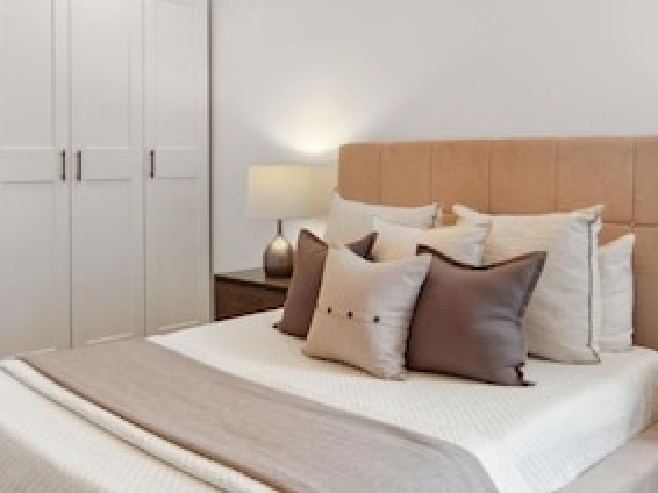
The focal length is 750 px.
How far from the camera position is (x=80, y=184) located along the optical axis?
4110 mm

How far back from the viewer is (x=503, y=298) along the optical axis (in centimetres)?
230

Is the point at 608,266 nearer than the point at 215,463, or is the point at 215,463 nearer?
the point at 215,463

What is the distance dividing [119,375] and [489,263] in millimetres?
1305

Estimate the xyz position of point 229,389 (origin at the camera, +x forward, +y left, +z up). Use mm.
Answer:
(2106, 287, -403)

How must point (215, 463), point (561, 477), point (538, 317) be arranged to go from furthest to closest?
point (538, 317) > point (561, 477) > point (215, 463)

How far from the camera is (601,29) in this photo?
2937 mm

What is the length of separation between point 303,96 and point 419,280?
199cm

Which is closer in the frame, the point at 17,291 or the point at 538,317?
the point at 538,317

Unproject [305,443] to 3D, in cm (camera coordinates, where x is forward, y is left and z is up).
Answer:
(171, 6, -45)

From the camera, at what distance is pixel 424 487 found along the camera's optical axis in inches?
61.6

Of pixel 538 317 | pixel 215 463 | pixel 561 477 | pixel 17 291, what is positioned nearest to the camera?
pixel 215 463

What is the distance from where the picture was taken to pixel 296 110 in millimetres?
4152

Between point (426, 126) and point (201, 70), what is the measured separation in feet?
5.73

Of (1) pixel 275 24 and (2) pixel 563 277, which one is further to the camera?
(1) pixel 275 24

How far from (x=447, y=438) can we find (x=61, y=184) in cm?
295

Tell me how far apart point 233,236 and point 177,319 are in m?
0.63

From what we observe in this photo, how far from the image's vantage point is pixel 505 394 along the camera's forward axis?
7.05ft

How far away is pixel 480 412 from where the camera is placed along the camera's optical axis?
78.4 inches

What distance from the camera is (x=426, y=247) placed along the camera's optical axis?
2.61 meters

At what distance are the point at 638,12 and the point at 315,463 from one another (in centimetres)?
216

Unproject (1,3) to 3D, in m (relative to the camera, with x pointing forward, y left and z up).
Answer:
(3.71, 1.70, 1.26)

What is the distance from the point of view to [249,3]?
438cm
